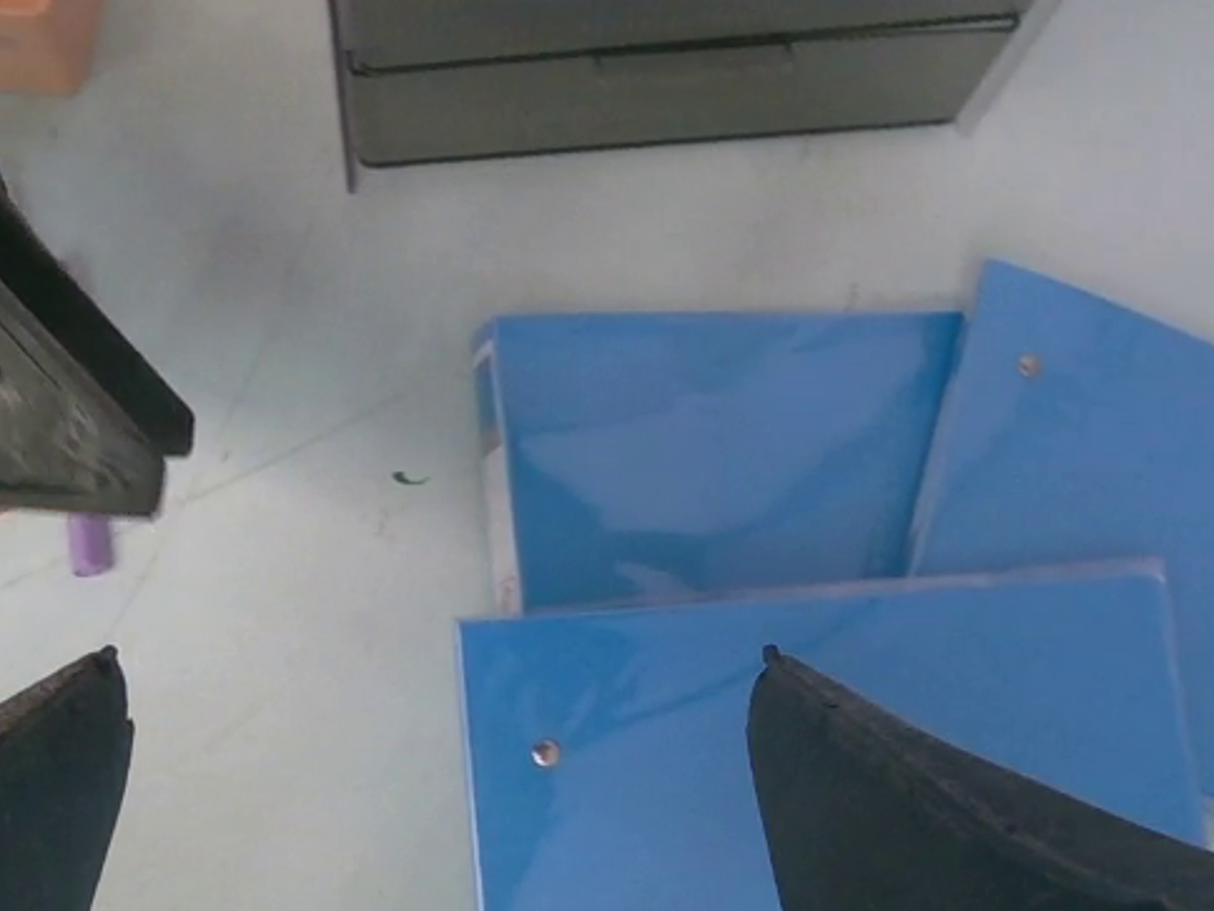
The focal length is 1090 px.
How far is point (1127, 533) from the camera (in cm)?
36.0
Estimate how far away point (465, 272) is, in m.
0.408
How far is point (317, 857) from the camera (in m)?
0.340
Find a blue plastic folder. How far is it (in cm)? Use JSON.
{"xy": [701, 437], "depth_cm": 37.5}
